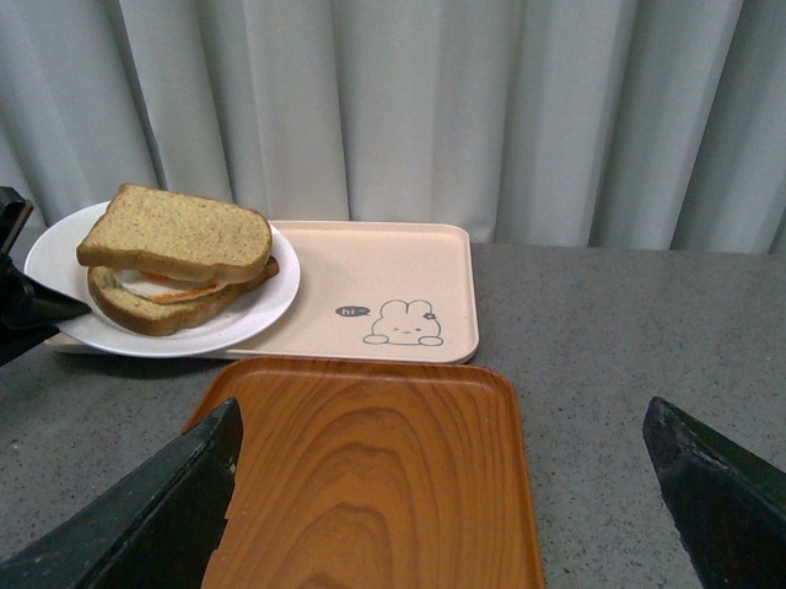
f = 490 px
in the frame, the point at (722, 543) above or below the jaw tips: Below.
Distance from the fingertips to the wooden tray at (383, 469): 0.236 metres.
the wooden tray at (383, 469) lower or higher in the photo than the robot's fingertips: Lower.
